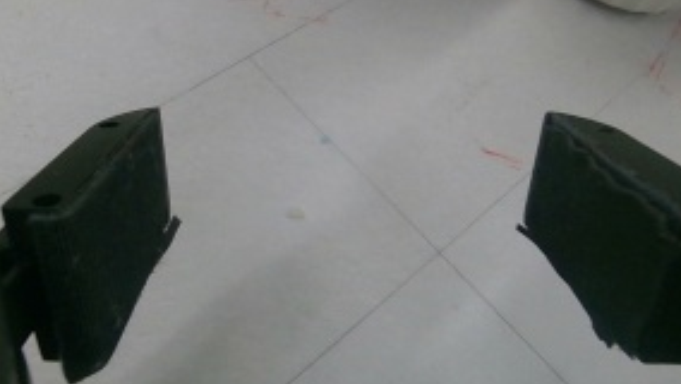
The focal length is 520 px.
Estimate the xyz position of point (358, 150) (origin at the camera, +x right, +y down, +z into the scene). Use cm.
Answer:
(0.5, -1.3, 16.6)

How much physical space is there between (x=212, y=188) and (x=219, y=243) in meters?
0.018

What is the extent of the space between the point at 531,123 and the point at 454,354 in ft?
0.279

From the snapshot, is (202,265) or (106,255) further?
(202,265)

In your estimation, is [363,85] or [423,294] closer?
[423,294]

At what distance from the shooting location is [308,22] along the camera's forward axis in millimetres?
189

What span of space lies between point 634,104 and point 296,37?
122 millimetres

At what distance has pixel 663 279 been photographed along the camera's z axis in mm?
75

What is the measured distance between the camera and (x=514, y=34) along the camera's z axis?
0.199 m

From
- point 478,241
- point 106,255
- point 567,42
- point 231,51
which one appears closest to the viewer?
point 106,255

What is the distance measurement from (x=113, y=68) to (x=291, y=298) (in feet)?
0.321

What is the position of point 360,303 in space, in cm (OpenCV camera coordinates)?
(0.5, 3.0, 14.2)

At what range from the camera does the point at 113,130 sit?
0.289ft

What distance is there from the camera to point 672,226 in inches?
2.89

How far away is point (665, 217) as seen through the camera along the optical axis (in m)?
0.074

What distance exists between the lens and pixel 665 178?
3.13 inches

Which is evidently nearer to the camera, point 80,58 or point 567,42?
point 80,58

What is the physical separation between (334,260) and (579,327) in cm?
7.0

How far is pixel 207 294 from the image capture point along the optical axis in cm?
13.7

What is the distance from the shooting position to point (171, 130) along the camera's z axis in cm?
16.0

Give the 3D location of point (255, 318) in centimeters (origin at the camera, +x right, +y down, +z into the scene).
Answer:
(-2.3, 3.3, 13.6)

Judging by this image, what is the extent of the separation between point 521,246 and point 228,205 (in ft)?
0.286

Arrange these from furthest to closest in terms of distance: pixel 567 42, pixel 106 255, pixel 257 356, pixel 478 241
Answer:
pixel 567 42, pixel 478 241, pixel 257 356, pixel 106 255
